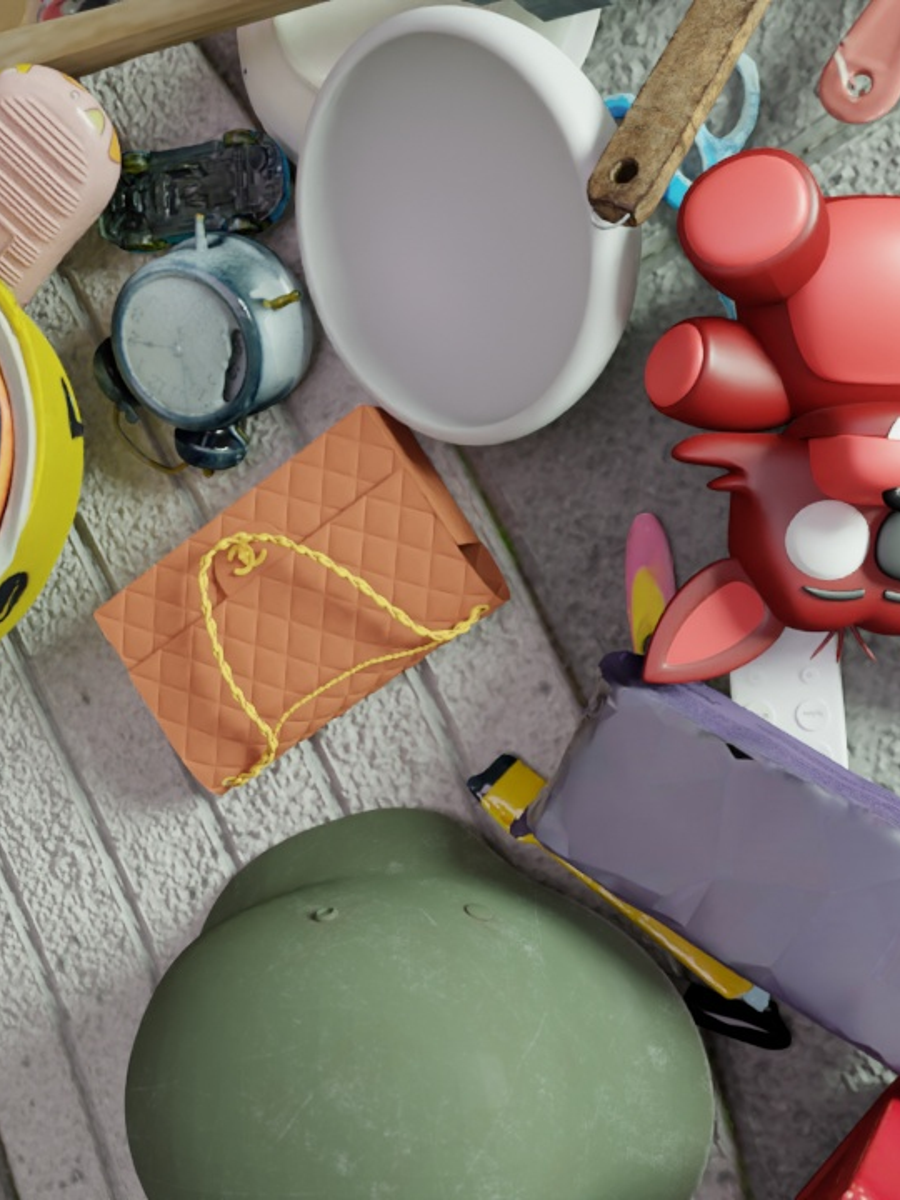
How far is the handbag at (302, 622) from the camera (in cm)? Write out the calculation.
Opposite edges: (147, 709), (454, 497)
True size parallel to the image plane ≈ 17.4 cm
Size in the image = √((454 - 147)² + (709 - 497)²) = 373 px
Focal length ≈ 1530 px
Depth = focal length · true size / size in the image = 1530 · 17.4 / 373 = 71.4 cm
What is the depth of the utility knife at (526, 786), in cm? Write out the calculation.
Opposite edges: (495, 760), (756, 1010)
True size parallel to the image plane ≈ 15.6 cm
Size in the image = √((756 - 495)² + (1010 - 760)²) = 361 px
Depth = focal length · true size / size in the image = 1530 · 15.6 / 361 = 66.1 cm
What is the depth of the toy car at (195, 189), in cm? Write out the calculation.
Opposite edges: (98, 219), (292, 184)
True size parallel to the image plane ≈ 9.6 cm
Size in the image = √((292 - 98)² + (219 - 184)²) = 197 px
Depth = focal length · true size / size in the image = 1530 · 9.6 / 197 = 74.6 cm
